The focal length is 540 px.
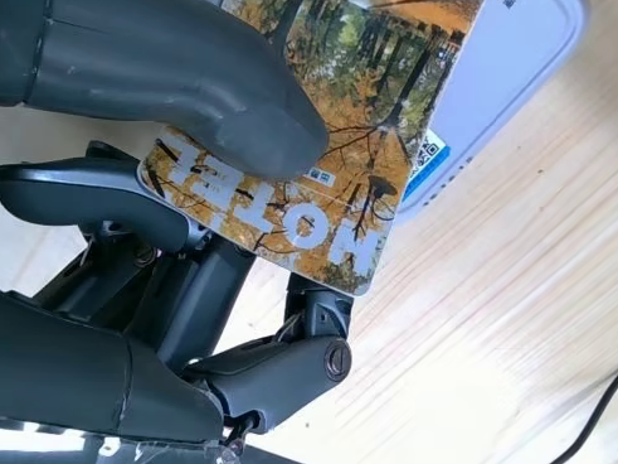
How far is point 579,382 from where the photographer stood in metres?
0.304

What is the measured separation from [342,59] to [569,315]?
0.209 m

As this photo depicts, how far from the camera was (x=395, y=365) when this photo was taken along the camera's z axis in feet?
0.858

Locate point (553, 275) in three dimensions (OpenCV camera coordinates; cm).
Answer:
(11.5, 2.1, 25.7)

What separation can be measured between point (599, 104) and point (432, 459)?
20.8 cm

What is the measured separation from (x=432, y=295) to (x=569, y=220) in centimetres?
6.9

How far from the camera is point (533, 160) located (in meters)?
0.220

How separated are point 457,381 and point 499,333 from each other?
0.110 ft

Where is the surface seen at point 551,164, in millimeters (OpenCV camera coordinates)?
(100, -28, 223)

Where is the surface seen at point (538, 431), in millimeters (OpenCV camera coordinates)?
(135, 118, 319)

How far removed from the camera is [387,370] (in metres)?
0.262

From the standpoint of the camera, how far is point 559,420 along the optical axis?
1.043 ft

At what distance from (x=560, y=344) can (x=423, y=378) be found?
7.7cm

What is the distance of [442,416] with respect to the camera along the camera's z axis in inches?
11.40

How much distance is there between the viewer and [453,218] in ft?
0.743

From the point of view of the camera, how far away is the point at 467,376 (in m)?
0.278

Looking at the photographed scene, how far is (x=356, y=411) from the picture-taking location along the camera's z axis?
0.272 metres
